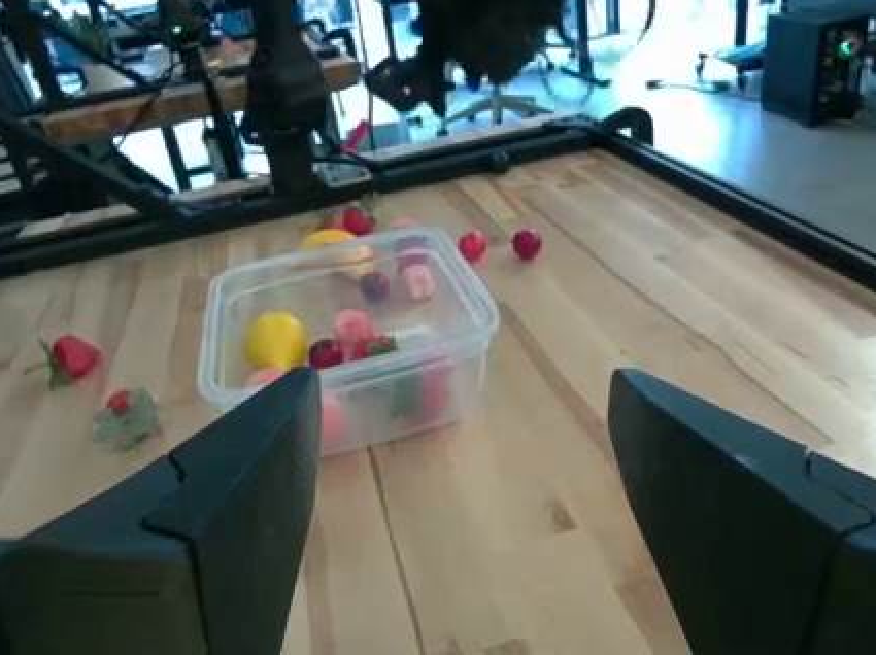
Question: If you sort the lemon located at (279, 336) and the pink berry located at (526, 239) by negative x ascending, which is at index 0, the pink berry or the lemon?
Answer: The pink berry

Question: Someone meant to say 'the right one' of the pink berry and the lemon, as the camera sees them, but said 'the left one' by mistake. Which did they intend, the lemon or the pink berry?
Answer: The pink berry

